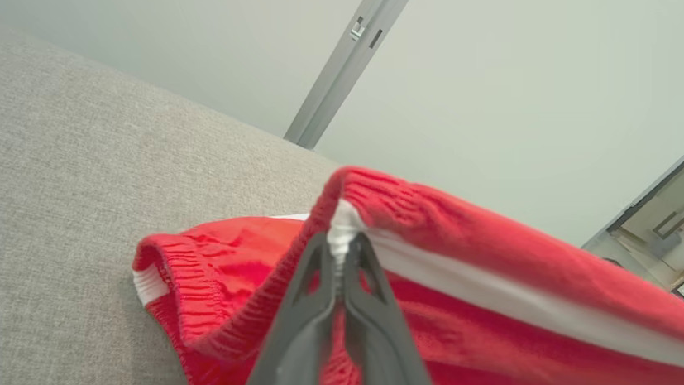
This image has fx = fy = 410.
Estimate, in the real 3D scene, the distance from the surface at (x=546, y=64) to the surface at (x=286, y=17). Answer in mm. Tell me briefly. It comes to 549mm.
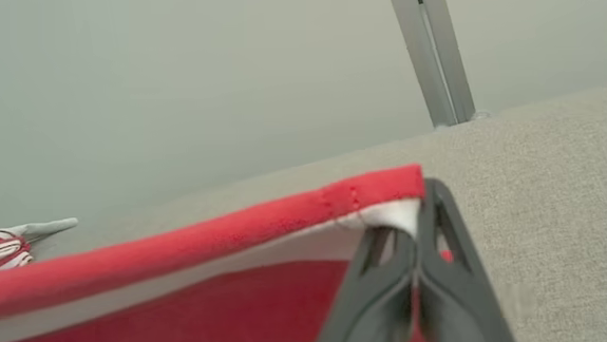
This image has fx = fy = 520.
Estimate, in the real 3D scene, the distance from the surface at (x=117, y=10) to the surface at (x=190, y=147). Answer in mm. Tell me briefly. It comes to 244mm.
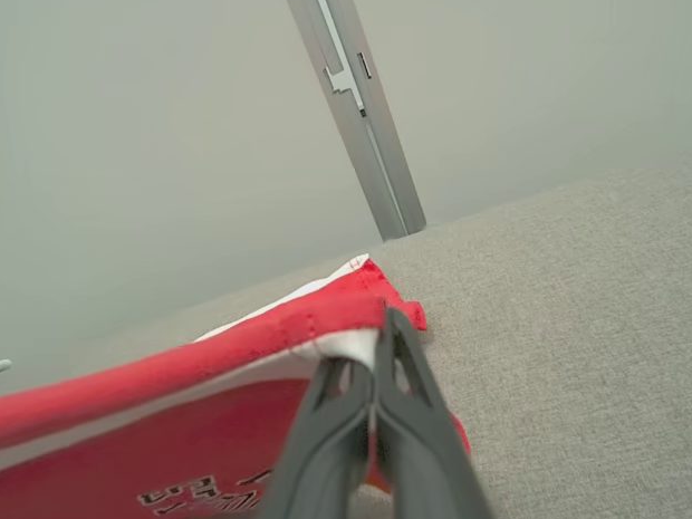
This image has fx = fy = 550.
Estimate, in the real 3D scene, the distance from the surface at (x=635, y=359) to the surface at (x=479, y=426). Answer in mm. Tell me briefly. It comes to 86mm.
